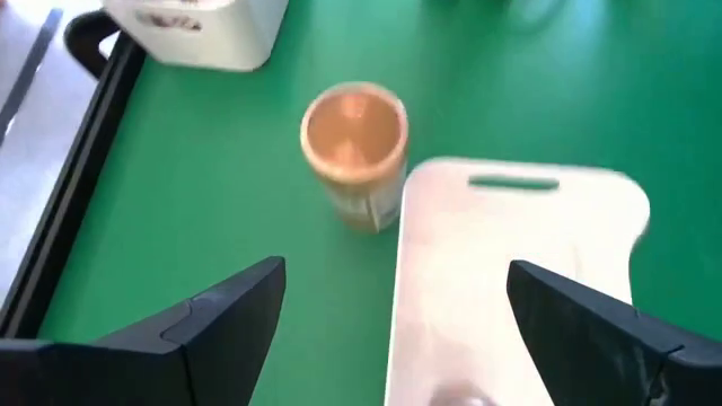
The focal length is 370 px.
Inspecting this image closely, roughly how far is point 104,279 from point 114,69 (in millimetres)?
202

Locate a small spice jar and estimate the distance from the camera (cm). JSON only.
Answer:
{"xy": [352, 152], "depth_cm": 21.4}

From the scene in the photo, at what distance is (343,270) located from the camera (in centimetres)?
28.5

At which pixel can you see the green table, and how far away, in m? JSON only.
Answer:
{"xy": [203, 193], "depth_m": 0.316}

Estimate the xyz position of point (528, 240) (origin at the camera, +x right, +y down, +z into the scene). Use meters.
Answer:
(0.125, 0.026, 0.278)

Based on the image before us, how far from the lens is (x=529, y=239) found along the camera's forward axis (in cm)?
27.8

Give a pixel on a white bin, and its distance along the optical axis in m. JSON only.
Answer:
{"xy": [214, 31], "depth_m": 0.311}

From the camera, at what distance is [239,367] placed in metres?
0.074

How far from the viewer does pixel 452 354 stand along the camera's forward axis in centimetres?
25.6

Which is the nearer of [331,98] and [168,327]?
[168,327]

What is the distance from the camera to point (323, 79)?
1.141 feet

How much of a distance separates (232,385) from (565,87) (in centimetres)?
35.9

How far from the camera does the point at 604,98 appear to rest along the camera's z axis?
0.321 meters

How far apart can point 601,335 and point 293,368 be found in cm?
23.7

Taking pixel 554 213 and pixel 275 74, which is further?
pixel 275 74

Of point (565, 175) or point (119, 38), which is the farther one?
point (119, 38)

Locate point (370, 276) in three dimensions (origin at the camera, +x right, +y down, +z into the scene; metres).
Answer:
(0.005, 0.054, 0.282)

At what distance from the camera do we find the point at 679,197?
0.940ft

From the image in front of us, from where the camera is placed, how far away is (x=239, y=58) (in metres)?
0.340

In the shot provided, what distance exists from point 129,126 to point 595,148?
42.1cm
